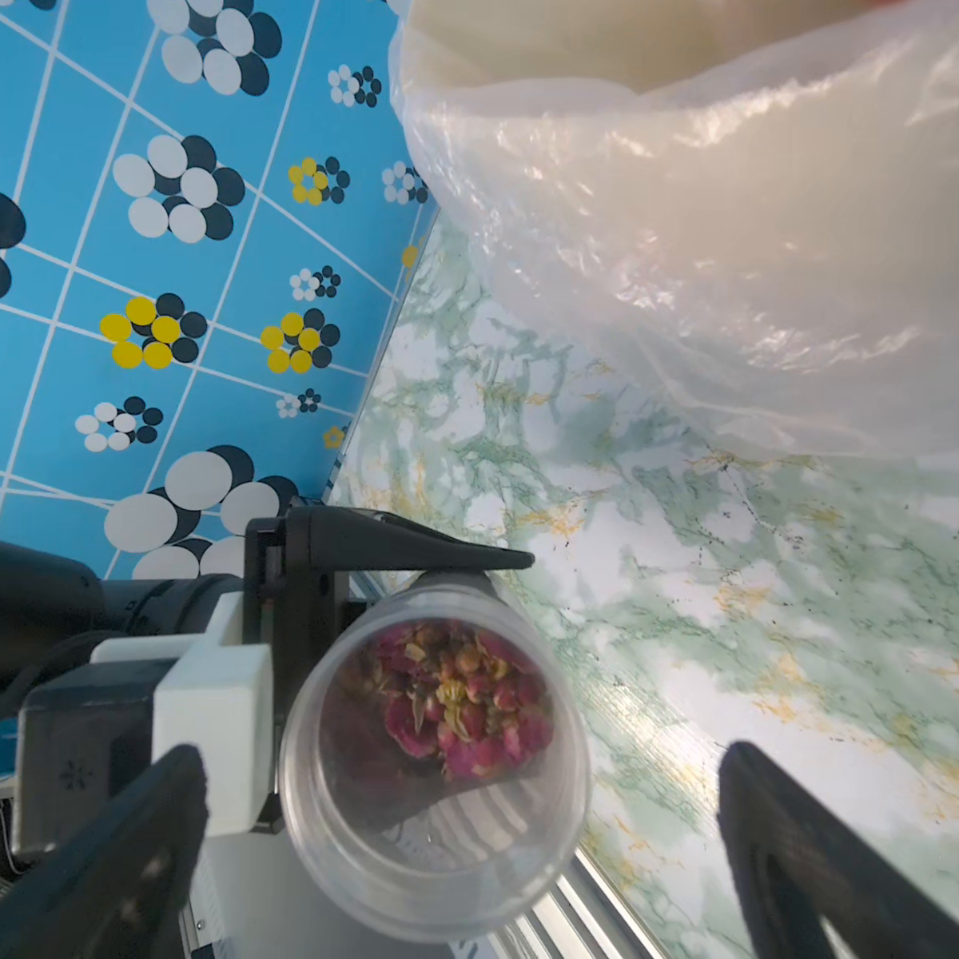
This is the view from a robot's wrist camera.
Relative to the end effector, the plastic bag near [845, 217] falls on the right.
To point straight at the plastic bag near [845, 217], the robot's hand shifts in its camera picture up.
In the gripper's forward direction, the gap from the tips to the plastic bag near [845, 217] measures 4.8 centimeters.
